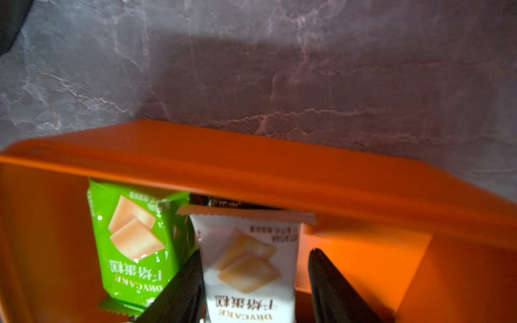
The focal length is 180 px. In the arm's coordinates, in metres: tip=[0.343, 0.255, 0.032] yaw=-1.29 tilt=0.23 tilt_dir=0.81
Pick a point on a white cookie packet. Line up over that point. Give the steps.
White cookie packet: pixel (249, 279)
Spot straight below the gripper: (256, 261)
Error right in the picture ≈ -0.001 m
Error up in the picture ≈ 0.008 m (measured parallel to the ground, though from here the point appears below the landing spot)
Picture right, in the arm's axes = (cos(yaw), sin(yaw)) = (cos(-1.29), sin(-1.29)) = (0.277, -0.961)
Picture up, in the arm's axes = (-sin(yaw), cos(yaw)) = (0.961, 0.277)
Move = error right · picture right + error up · picture up = -0.001 · (0.277, -0.961) + 0.008 · (0.961, 0.277) = (0.007, 0.003) m
Target = tip + move = (0.343, 0.255) + (0.007, 0.003) = (0.350, 0.258) m
Length of the move = √(0.007² + 0.003²) = 0.008 m
Lined up already (within 0.02 m)? 0.008 < 0.02, so yes
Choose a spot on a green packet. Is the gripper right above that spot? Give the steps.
Green packet: pixel (131, 237)
Spot straight below the gripper: (256, 261)
Error right in the picture ≈ -0.057 m
Error up in the picture ≈ 0.019 m
Picture right, in the arm's axes = (cos(yaw), sin(yaw)) = (cos(-1.29), sin(-1.29)) = (0.277, -0.961)
Picture up, in the arm's axes = (-sin(yaw), cos(yaw)) = (0.961, 0.277)
Move = error right · picture right + error up · picture up = -0.057 · (0.277, -0.961) + 0.019 · (0.961, 0.277) = (0.002, 0.060) m
Target = tip + move = (0.343, 0.255) + (0.002, 0.060) = (0.345, 0.315) m
Length of the move = √(0.002² + 0.060²) = 0.060 m
Lined up (within 0.02 m)? 0.060 ≥ 0.02, so no
